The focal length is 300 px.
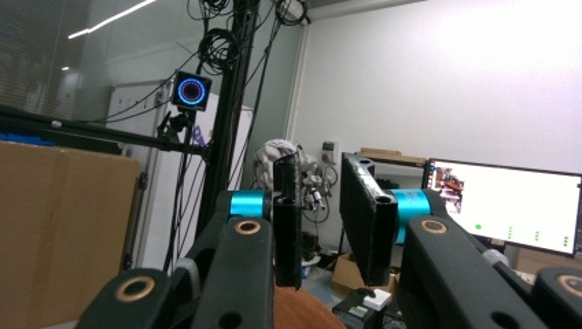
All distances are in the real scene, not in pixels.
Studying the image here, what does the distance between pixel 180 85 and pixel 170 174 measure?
0.851 meters

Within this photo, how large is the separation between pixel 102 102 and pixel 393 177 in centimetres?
275.6

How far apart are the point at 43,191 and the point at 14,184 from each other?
4.12 inches

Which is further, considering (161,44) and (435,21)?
(435,21)

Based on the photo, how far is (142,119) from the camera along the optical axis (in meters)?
1.837

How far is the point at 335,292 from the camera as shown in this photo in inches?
98.10

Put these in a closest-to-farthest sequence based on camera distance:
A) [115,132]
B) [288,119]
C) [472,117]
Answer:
[115,132] → [472,117] → [288,119]

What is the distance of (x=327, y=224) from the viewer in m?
3.418

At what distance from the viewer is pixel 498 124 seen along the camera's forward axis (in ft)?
8.505

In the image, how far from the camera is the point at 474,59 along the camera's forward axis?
2.764 m

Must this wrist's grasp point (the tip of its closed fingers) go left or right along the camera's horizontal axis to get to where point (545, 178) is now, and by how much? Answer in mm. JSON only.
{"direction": "right", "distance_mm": 1137}

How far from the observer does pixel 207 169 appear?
1260mm

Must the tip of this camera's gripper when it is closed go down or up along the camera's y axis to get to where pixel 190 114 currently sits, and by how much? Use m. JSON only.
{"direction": "up", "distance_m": 0.193}

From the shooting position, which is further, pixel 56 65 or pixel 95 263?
pixel 56 65

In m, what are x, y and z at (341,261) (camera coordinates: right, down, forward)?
(0.418, 0.819, 2.503)

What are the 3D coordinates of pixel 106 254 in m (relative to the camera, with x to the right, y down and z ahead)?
(-0.995, 0.487, 1.592)

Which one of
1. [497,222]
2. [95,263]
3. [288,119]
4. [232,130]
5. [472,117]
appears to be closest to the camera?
[232,130]

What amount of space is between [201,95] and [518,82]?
9.020 ft

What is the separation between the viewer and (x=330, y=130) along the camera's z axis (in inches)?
139.37

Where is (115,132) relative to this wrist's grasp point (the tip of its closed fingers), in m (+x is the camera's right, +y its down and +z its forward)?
(-0.593, -0.112, 0.876)

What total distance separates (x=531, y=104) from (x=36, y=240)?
348.6 cm

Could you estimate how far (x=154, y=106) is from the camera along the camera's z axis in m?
1.784

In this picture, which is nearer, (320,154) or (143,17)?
(143,17)

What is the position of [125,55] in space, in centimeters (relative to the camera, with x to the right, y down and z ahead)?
(-129.5, -84.8, 231.5)

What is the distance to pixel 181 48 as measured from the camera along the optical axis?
2.655 m

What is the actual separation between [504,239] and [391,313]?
64.3 cm

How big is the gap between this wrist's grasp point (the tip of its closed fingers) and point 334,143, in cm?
341.6
